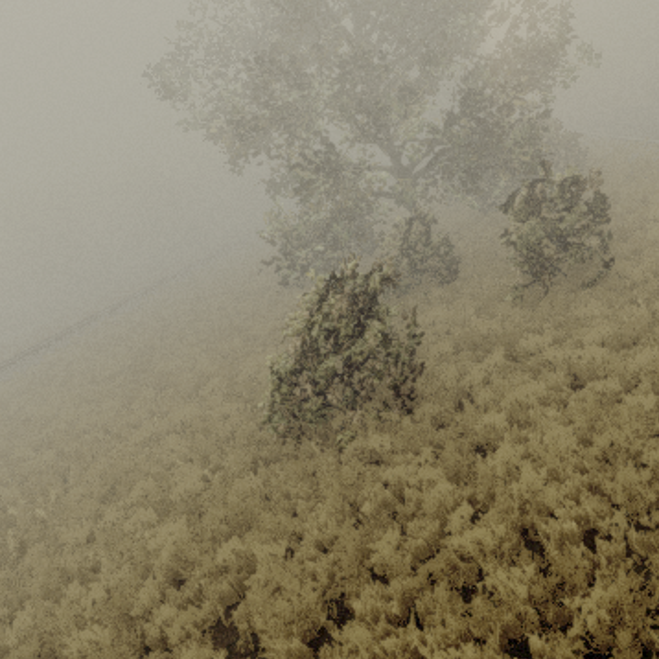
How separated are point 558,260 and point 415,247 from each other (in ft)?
16.8

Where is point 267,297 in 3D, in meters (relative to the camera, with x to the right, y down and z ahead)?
(-2.74, -1.59, 27.69)

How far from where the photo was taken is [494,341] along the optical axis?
1298 centimetres

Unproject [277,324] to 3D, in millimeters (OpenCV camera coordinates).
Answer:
(-1720, -239, 20658)

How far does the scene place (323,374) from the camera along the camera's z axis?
1175cm

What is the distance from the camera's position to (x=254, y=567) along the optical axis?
29.4 feet

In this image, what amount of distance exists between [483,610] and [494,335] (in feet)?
25.1

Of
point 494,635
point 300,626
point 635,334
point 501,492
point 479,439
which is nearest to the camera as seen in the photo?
point 494,635

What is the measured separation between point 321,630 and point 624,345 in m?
7.19

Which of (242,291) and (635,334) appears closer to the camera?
(635,334)

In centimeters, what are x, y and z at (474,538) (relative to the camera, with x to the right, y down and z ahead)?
(170, 239, 692)

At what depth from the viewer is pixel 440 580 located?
22.8 feet

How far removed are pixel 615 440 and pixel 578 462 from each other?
0.65 m

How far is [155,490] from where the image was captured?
11654 mm

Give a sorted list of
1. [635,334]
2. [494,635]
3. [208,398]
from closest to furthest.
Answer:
[494,635], [635,334], [208,398]

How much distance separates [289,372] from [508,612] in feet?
19.9

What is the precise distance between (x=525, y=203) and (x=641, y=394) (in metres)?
7.22

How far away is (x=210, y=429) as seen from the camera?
14235mm

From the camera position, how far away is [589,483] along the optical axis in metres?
7.44

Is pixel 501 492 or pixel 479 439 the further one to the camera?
pixel 479 439

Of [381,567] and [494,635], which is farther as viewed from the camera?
[381,567]
